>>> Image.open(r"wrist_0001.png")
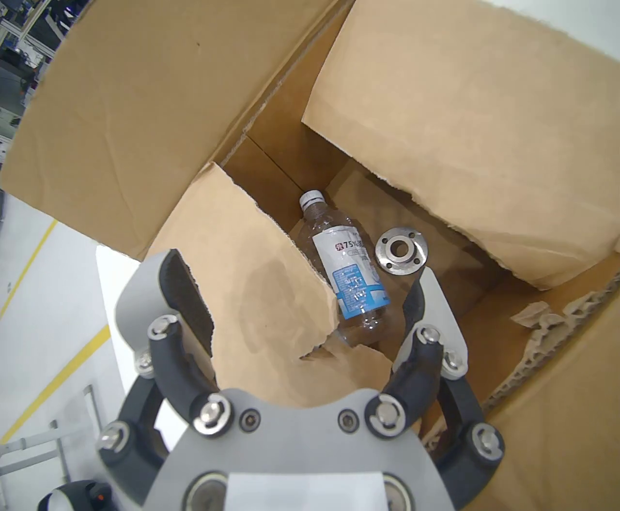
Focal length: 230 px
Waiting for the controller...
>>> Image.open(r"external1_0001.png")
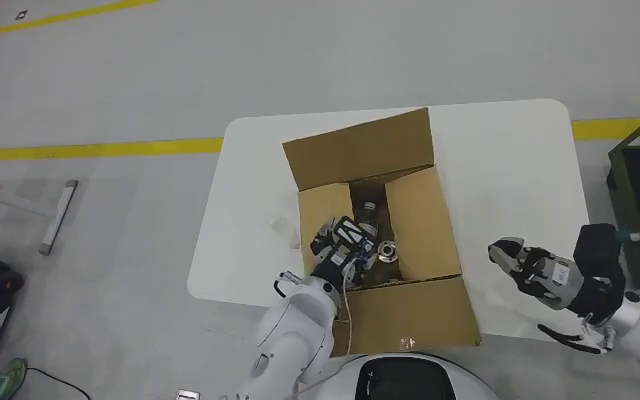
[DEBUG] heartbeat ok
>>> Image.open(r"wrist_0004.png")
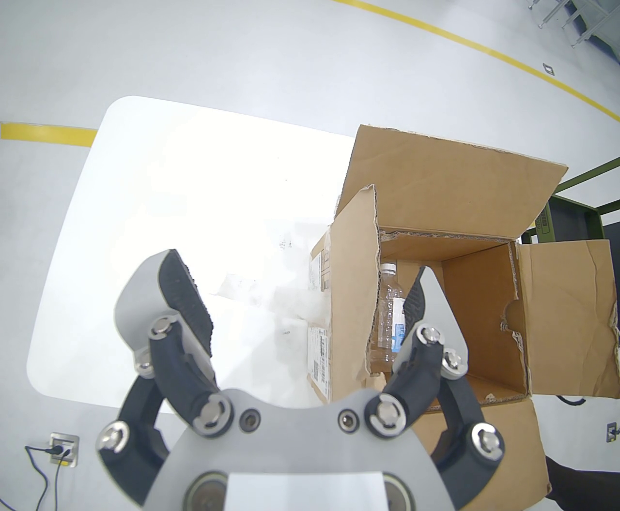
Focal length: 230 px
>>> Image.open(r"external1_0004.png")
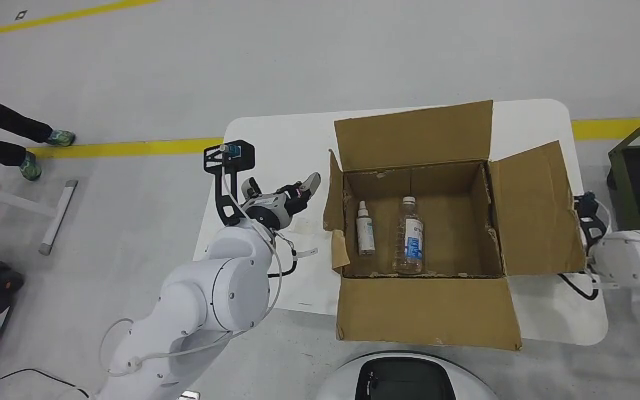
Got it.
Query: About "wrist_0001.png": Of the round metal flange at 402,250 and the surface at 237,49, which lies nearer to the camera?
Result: The surface at 237,49
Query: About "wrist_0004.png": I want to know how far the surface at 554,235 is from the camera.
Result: 77.7 cm
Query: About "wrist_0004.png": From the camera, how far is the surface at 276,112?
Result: 121.5 cm
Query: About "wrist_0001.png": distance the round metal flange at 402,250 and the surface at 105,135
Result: 30.3 cm
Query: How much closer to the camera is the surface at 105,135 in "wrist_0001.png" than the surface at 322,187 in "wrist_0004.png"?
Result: 32.7 cm
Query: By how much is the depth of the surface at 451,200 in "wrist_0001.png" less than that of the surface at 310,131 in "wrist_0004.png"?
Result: 36.9 cm
